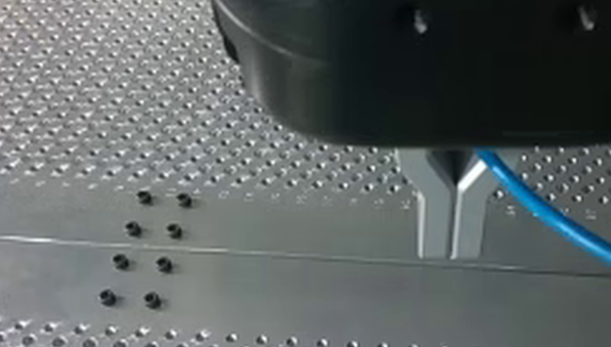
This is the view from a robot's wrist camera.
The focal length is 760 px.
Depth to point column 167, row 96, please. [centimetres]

67.3 centimetres or so.

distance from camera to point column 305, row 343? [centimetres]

49.8 centimetres, roughly.

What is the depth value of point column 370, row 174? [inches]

Looks like 23.4 inches.

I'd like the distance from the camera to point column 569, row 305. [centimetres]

It's roughly 50.0 centimetres from the lens.

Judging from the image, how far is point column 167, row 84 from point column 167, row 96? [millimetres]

They're about 16 millimetres apart.

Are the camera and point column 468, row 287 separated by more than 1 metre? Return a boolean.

False

